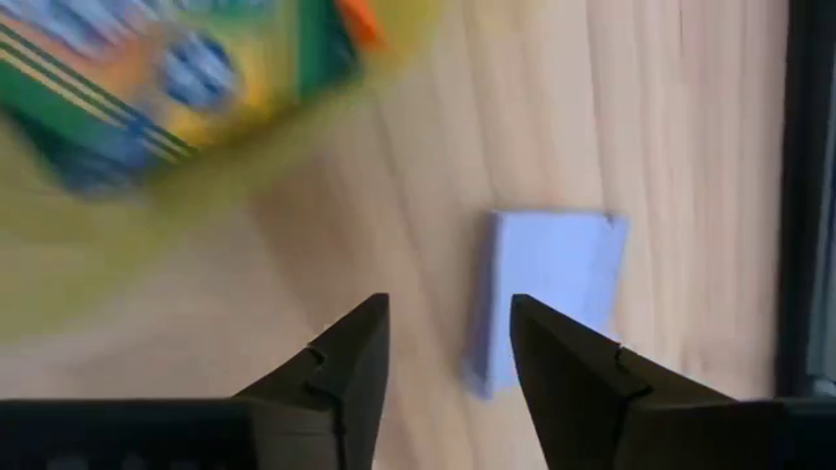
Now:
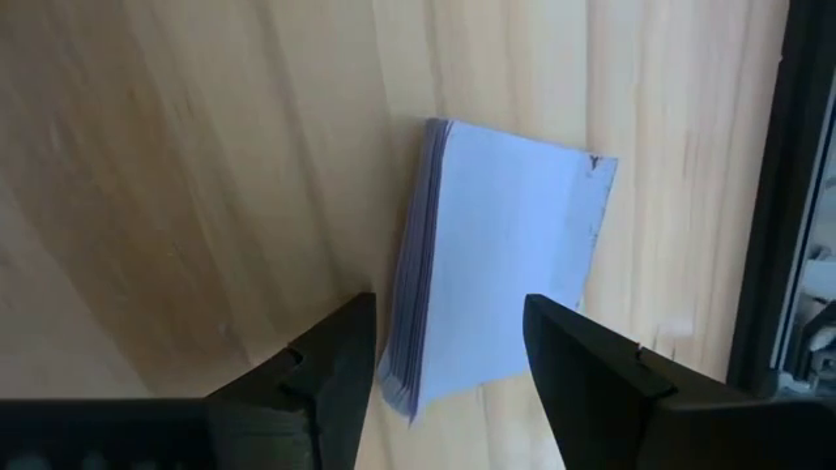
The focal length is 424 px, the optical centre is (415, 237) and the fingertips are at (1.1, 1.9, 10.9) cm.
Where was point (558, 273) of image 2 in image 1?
[589, 303]
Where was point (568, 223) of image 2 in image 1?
[594, 268]
